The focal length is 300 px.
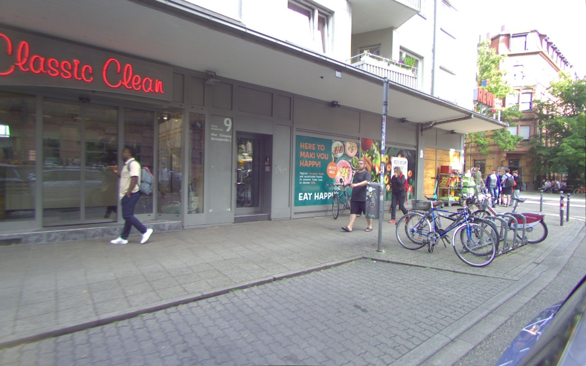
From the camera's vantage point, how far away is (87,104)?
595 centimetres

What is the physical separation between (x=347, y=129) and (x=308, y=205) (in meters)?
2.77

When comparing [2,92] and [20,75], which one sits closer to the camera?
[20,75]

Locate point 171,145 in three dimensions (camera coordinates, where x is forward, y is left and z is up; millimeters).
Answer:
(7251, 2817, 782)

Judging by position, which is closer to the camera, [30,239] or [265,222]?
[30,239]

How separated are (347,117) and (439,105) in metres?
3.13

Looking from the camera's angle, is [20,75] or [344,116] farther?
[344,116]

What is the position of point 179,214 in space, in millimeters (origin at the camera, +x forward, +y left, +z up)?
(6625, 2396, -730)

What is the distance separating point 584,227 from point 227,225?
10.5 meters

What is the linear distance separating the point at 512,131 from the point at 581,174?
11157 millimetres

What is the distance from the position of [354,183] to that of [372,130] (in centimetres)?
433

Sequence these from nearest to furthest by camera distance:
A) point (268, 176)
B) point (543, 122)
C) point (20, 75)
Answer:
point (20, 75) < point (268, 176) < point (543, 122)

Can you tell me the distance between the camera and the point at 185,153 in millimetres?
6543

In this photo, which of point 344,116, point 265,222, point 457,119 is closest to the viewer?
point 265,222

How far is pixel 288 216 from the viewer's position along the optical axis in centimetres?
837

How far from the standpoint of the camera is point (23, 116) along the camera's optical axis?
342 inches

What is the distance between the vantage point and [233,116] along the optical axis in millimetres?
7274

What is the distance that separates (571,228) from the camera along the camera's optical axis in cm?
883

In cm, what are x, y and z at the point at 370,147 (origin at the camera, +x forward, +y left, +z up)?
(1050, -283, 106)

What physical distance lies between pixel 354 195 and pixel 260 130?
283cm

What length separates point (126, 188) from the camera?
17.2 feet

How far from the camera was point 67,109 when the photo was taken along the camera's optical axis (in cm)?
929

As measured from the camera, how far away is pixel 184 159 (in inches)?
260
